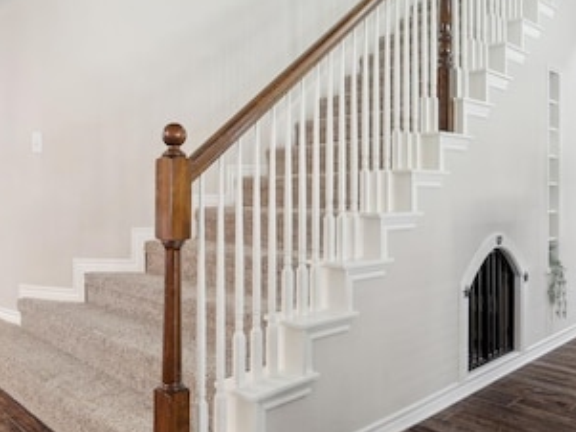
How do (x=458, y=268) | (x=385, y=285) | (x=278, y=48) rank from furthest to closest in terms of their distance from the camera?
(x=278, y=48)
(x=458, y=268)
(x=385, y=285)

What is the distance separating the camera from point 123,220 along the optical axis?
3328 mm

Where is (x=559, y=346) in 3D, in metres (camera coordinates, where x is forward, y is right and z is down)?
(4.25, 1.80, 0.88)

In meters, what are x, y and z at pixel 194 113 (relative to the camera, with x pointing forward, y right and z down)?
(3.40, -0.59, -0.64)

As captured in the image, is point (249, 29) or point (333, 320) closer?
point (333, 320)

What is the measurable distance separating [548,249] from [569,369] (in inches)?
31.5

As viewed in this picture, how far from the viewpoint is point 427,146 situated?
289cm

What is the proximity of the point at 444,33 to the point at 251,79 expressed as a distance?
1.22m

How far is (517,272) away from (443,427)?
1.33 m

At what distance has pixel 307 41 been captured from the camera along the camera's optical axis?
12.9ft

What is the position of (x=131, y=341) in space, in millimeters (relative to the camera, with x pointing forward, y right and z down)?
(2570, -744, 585)

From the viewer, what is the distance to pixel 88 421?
85.9 inches

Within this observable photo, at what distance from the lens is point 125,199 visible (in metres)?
3.33

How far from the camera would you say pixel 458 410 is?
299cm

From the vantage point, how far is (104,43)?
10.7ft

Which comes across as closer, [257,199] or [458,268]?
[257,199]

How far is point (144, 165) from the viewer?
334cm

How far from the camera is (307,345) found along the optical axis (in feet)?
7.07

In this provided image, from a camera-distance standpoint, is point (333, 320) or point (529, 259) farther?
point (529, 259)

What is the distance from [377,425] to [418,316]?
53cm

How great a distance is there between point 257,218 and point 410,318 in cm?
108

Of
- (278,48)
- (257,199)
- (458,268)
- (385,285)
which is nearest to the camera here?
(257,199)

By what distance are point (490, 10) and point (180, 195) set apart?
8.09 feet
